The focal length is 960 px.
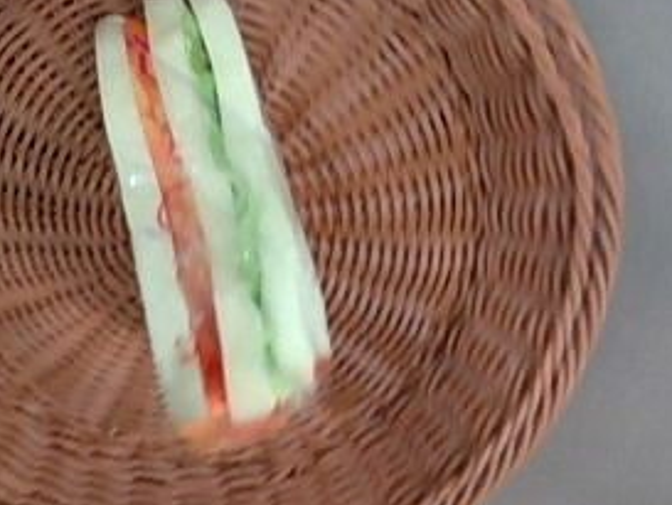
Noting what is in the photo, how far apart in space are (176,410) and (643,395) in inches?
8.97

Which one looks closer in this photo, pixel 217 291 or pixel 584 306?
pixel 217 291

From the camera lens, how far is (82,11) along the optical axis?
34.1 centimetres

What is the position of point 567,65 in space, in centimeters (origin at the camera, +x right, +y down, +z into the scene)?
(7.1, -5.7, 31.5)

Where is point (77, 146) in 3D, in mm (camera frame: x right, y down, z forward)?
(-97, -40, 354)

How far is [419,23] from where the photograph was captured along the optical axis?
0.350 meters

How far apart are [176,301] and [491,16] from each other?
0.445 ft

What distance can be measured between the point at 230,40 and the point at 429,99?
0.080 meters

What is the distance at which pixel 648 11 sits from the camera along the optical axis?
1.189 ft

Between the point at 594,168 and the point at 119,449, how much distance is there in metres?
0.223

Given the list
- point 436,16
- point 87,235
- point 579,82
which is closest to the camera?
point 579,82

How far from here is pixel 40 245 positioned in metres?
0.370

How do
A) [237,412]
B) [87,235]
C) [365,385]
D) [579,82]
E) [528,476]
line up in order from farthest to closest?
[528,476] > [365,385] > [87,235] > [579,82] > [237,412]

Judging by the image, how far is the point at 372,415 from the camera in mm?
399

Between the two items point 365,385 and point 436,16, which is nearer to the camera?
point 436,16

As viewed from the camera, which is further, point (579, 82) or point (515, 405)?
point (515, 405)

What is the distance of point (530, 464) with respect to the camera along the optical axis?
42.5 centimetres

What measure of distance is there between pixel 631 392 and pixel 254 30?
217 mm

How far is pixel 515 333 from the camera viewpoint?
36.0 cm

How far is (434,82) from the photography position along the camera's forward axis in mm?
356

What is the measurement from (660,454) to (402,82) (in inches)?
7.93

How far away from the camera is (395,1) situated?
1.138ft

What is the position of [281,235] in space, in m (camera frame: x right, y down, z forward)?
(-0.017, -0.005, 0.289)
